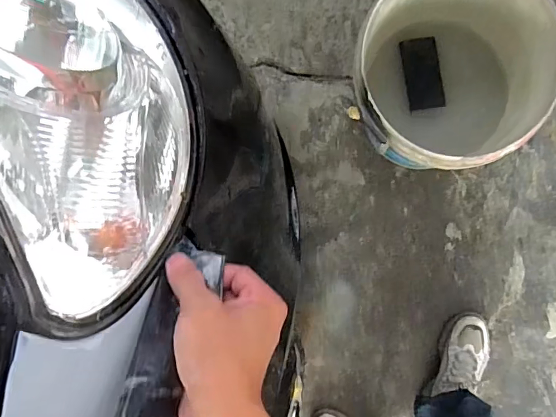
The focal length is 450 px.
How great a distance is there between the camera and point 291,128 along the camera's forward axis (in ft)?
3.459

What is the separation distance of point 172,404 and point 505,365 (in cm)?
92.8

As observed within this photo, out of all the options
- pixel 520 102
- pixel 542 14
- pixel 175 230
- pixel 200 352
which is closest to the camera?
pixel 200 352

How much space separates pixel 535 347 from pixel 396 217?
1.437 feet

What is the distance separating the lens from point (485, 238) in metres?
0.976

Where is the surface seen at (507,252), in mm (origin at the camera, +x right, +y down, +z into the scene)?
(526, 101, 969)

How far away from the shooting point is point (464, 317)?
3.114 ft

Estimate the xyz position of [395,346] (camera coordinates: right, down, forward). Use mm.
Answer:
(277, 323, 1012)

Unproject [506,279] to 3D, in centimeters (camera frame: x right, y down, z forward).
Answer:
(52.5, 16.3, 96.8)

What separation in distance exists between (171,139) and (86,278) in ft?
0.446

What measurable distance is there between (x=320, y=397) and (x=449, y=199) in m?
0.552

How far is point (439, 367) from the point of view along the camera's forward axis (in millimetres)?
978

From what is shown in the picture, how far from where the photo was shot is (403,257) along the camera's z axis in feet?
3.294

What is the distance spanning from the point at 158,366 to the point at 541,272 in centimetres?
95.7

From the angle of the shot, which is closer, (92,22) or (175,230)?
(175,230)

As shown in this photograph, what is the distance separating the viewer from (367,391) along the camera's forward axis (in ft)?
3.361

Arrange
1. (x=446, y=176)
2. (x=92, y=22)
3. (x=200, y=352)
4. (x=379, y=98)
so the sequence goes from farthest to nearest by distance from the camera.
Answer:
1. (x=446, y=176)
2. (x=379, y=98)
3. (x=92, y=22)
4. (x=200, y=352)

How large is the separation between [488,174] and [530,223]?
0.147 m

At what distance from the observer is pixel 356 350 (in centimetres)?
102.8

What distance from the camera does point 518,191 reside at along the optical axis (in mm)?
957

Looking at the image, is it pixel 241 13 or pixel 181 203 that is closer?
pixel 181 203

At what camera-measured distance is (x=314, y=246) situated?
40.86 inches

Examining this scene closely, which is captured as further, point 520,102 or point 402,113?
point 402,113
